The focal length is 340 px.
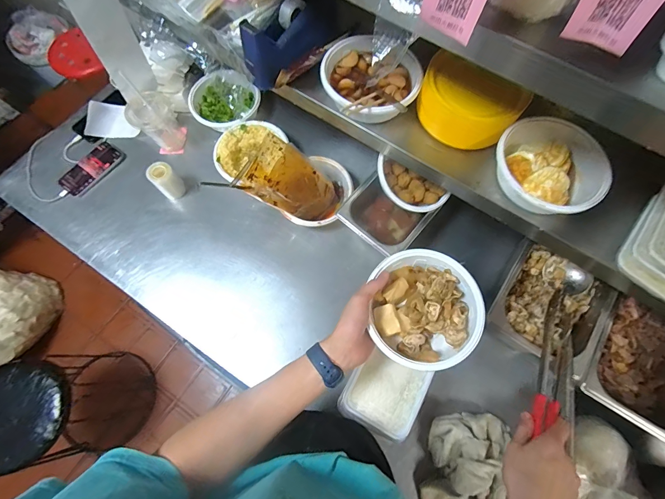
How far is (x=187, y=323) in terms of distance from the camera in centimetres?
73.4

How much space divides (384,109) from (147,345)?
1.406m

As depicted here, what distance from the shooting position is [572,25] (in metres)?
0.279

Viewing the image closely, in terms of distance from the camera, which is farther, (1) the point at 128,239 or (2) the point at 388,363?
(1) the point at 128,239

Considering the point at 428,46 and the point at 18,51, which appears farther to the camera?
the point at 18,51

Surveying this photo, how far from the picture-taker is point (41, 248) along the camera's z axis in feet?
5.794

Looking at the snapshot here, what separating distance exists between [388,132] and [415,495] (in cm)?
66.5

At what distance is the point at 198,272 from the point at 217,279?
4.5 centimetres

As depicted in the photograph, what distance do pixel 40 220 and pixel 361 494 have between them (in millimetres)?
854

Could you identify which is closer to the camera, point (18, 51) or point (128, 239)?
point (128, 239)

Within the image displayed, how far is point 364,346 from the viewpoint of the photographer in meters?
0.465

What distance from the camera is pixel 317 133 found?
0.904 metres

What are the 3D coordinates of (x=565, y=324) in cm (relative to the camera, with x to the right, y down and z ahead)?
(36.5, 11.7, 51.6)

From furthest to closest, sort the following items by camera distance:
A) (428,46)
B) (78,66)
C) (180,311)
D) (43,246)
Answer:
(43,246) → (78,66) → (180,311) → (428,46)

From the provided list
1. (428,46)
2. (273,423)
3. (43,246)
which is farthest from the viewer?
(43,246)

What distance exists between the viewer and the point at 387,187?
683 mm

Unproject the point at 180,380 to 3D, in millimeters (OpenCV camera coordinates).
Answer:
(-608, 526, 1430)

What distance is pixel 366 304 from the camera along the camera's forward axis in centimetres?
47.3

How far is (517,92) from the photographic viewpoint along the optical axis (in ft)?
1.737

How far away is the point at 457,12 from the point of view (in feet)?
0.986

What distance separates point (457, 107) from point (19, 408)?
1.268 m

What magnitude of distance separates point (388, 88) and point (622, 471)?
73.3 cm

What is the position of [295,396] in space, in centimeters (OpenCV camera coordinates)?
(-4.5, 18.3, 43.6)
